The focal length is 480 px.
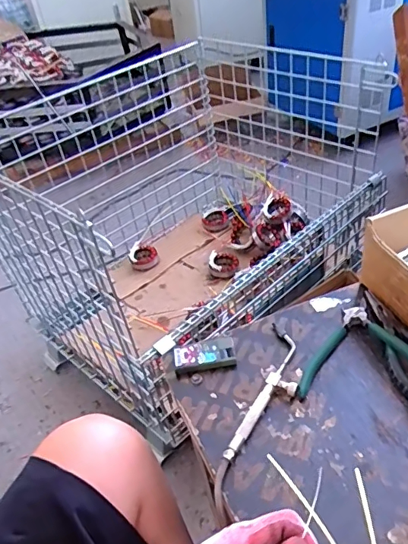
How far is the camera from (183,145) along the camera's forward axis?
1568 mm

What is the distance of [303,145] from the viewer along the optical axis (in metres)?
1.328

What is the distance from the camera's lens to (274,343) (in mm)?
526

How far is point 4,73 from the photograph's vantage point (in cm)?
234.8

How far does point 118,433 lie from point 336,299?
0.295 meters

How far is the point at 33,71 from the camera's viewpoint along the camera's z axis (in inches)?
90.78

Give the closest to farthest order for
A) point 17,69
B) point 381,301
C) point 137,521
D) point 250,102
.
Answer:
point 137,521
point 381,301
point 250,102
point 17,69

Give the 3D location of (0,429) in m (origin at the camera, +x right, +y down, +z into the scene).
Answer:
(-0.517, 0.408, 1.222)

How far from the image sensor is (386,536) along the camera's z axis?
1.163 feet

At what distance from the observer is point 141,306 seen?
1.324 meters

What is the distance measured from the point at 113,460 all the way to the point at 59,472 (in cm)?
5.4

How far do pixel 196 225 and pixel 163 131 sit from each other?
12.00 inches

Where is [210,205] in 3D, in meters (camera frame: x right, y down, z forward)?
(0.026, -0.225, 1.695)

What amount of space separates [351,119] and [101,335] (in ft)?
2.564

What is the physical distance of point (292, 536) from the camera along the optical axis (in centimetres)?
29.9

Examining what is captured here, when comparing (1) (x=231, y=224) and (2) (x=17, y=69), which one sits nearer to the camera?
(1) (x=231, y=224)

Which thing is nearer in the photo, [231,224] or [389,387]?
[389,387]

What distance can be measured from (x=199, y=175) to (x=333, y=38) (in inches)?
30.57

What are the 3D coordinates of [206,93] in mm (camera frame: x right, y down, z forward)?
(12, -525, 1476)

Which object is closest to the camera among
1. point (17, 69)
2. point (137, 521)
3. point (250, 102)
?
point (137, 521)

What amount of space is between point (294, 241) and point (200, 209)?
2.324ft

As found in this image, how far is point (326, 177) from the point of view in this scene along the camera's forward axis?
1.332m

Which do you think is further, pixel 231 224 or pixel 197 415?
pixel 231 224
